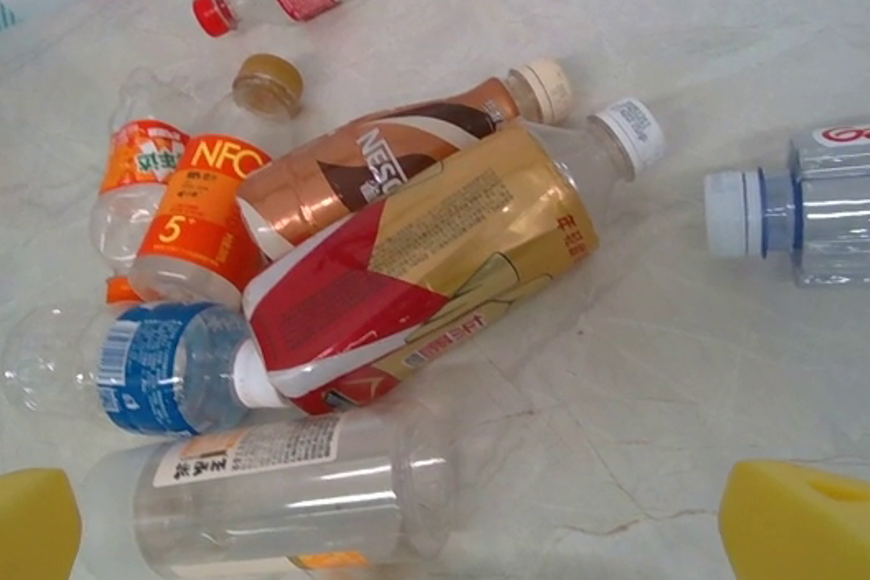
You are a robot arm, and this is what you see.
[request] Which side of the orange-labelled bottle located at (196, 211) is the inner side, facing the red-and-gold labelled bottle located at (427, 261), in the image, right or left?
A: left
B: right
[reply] B
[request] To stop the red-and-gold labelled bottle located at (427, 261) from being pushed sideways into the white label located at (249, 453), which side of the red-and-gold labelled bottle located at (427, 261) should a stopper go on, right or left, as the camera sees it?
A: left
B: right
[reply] A
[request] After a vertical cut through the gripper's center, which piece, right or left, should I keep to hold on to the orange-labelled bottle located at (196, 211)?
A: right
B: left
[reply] B
